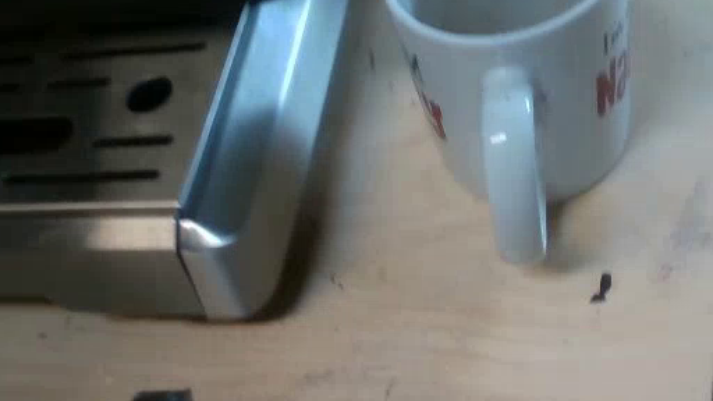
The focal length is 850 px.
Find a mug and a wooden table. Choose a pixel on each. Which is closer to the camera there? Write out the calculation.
Mug: pixel (514, 45), depth ≈ 26.2 cm
Wooden table: pixel (437, 351), depth ≈ 31.2 cm
Depths: 26.2 < 31.2
Answer: mug
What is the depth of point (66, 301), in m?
0.336
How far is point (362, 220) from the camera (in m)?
0.351
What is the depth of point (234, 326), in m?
0.335
